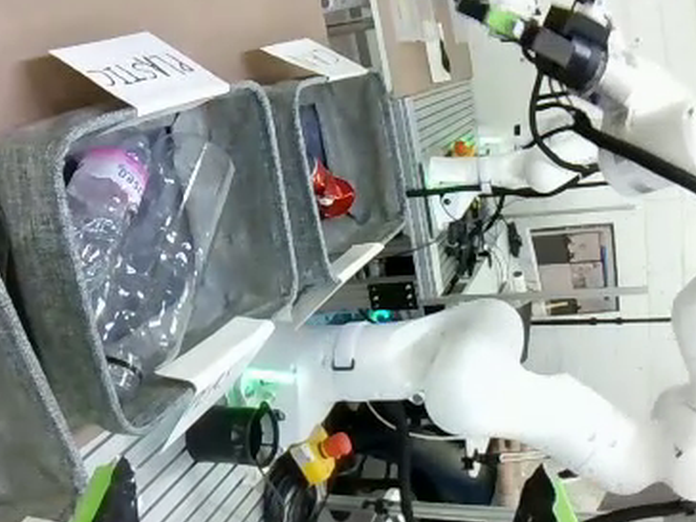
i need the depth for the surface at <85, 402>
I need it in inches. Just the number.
17.5

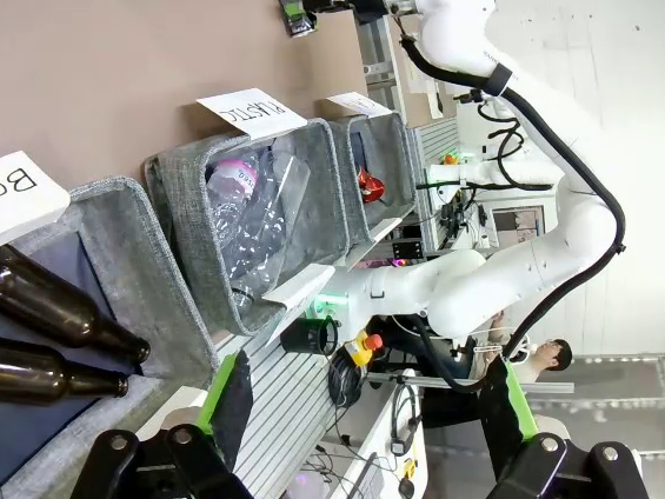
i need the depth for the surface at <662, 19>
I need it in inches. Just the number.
84.8

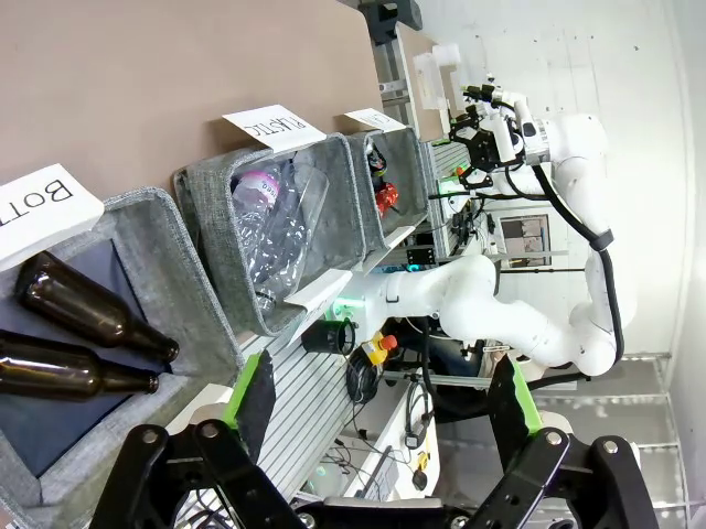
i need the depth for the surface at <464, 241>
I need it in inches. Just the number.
91.5

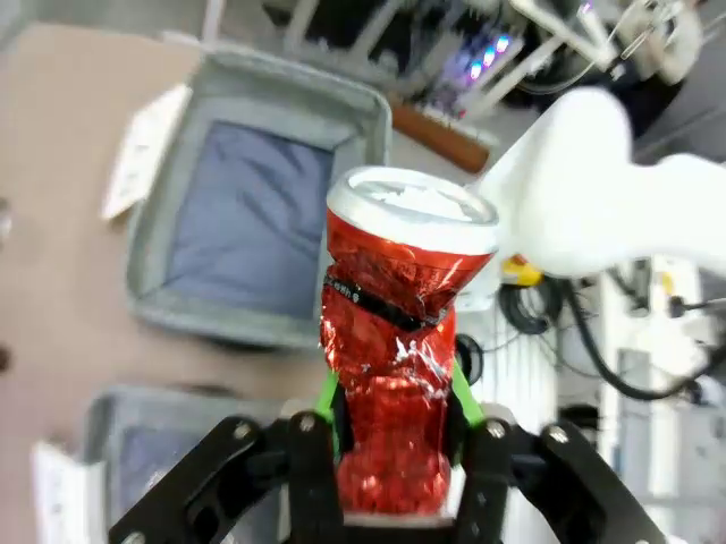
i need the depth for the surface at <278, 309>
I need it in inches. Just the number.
16.9

